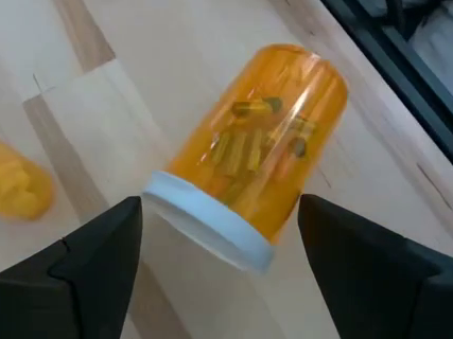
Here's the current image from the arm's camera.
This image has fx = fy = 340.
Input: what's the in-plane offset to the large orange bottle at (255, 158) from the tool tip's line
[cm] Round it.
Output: right by 1, up by 2
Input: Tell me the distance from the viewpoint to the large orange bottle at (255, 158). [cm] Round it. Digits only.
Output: 10
